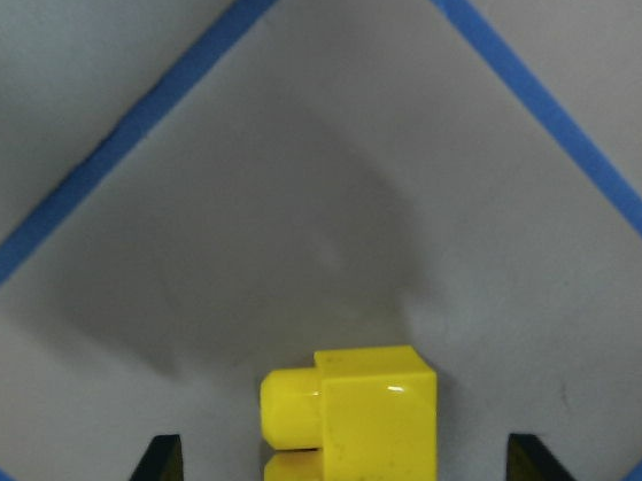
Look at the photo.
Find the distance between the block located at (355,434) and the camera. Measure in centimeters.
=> roughly 17.4 centimeters
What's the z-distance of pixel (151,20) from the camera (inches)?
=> roughly 7.1 inches
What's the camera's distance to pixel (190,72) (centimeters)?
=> roughly 18.2 centimeters
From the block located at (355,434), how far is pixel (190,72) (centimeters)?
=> roughly 13.4 centimeters
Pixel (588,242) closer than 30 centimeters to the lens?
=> yes
